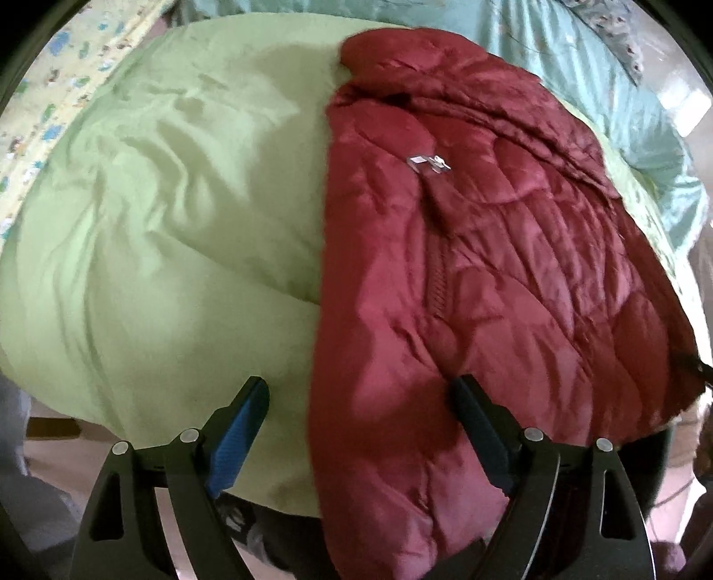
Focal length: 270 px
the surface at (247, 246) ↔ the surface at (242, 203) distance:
3.4 centimeters
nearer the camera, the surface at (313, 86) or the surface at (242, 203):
the surface at (242, 203)
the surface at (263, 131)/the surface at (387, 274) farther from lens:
the surface at (263, 131)
